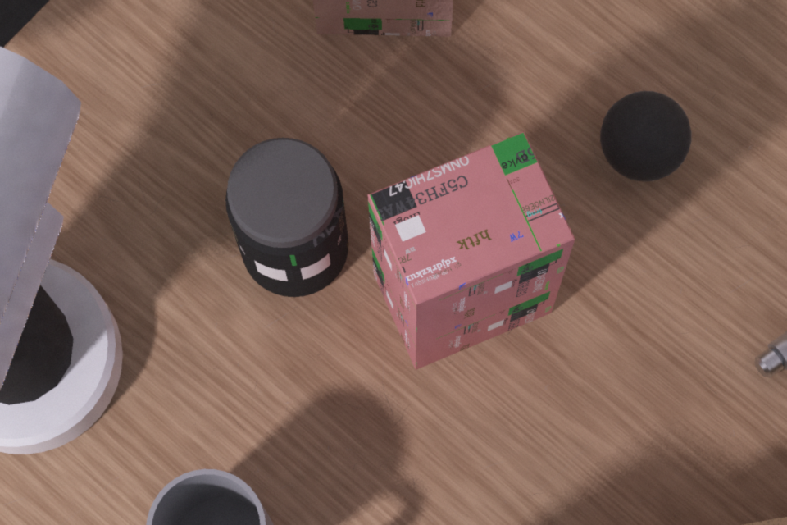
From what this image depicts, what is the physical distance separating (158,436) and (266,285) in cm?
11.5

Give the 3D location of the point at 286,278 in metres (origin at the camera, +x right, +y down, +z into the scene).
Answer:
(-0.064, 0.010, 1.042)

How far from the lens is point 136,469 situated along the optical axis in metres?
1.062

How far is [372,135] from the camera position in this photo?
111.9cm

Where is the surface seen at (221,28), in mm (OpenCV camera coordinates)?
(-113, -154, 1140)

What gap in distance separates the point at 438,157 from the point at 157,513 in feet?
0.984

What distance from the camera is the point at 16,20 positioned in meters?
1.999

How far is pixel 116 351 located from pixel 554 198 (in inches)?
11.69

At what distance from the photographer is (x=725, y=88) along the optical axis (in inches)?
44.32

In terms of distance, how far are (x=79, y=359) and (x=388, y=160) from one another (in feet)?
0.768

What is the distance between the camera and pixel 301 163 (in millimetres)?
987

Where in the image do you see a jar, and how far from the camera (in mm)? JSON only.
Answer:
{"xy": [288, 216], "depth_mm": 979}

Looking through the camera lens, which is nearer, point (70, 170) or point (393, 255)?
point (393, 255)

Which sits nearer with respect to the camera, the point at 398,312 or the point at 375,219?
the point at 375,219

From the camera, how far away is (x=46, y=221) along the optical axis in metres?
0.886

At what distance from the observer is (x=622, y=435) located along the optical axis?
1065mm

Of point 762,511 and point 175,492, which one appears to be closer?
point 175,492

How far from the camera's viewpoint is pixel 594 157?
3.654 feet
